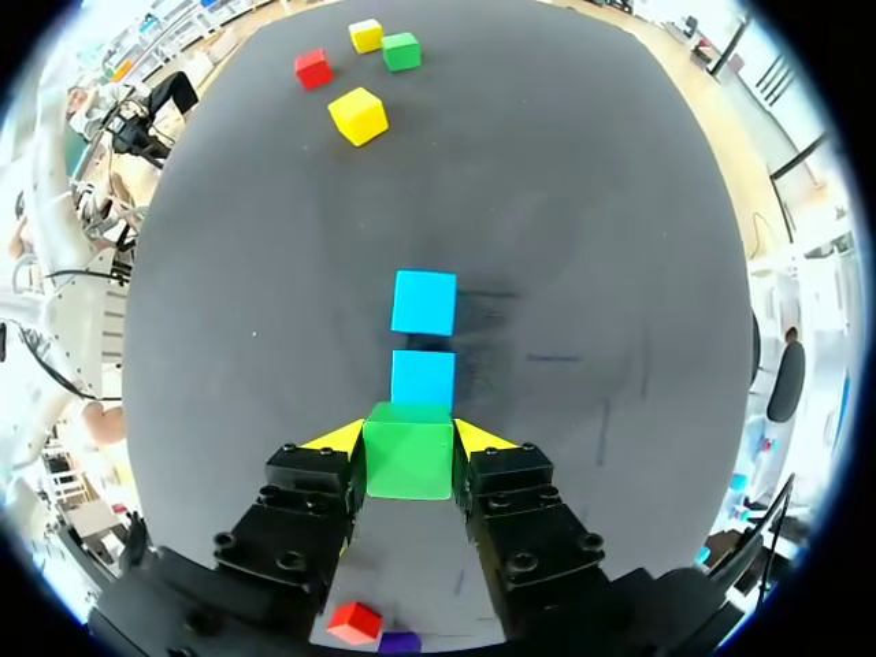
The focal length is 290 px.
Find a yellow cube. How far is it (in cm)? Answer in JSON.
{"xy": [357, 112], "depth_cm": 15.8}
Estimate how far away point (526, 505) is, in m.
0.060
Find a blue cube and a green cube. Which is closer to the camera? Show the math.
Blue cube: pixel (424, 307), depth ≈ 14.1 cm
Green cube: pixel (408, 437), depth ≈ 9.0 cm
Compare the depths: 9.0 < 14.1
Closer to the camera: green cube
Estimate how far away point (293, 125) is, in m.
0.197
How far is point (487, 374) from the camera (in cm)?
16.3
